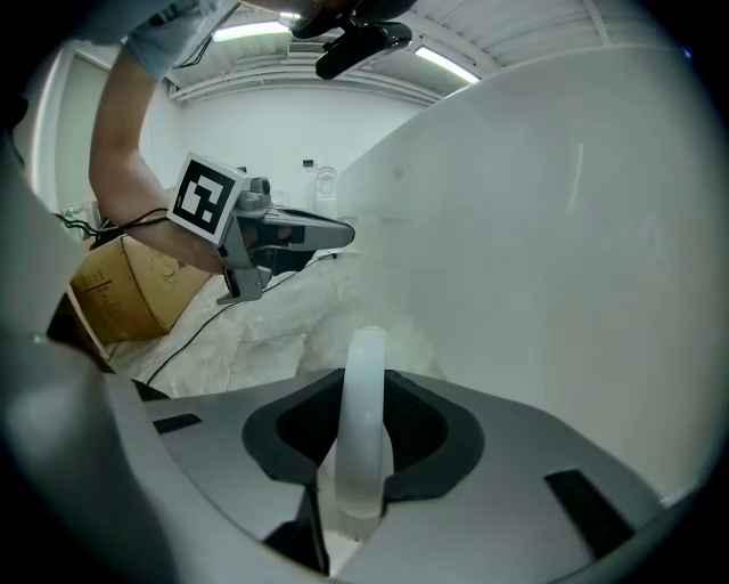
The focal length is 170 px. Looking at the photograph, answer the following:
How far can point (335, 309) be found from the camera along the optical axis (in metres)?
0.705

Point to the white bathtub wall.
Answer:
(548, 252)

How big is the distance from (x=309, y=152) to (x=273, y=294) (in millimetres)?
2805

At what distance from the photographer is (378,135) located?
98.08 inches

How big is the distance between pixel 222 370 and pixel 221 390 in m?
0.079

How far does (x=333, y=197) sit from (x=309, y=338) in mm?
2404

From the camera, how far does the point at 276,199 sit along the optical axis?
2316 millimetres

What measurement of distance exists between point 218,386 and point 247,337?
0.211m

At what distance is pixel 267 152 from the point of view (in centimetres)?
217.7

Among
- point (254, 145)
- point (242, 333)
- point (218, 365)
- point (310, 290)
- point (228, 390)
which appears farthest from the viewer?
point (254, 145)

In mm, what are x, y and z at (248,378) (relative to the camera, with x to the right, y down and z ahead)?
(-328, 253, 396)

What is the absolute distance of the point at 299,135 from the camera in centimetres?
219.0

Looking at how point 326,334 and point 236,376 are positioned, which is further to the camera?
point 326,334

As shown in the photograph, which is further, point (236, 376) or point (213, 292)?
point (213, 292)

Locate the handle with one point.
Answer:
(366, 422)

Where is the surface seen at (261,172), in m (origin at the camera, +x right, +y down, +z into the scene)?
(-1.748, -1.901, 2.305)

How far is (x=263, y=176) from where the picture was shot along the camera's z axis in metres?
2.344

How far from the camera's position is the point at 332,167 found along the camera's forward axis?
2579 millimetres

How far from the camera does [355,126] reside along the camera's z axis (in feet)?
7.657
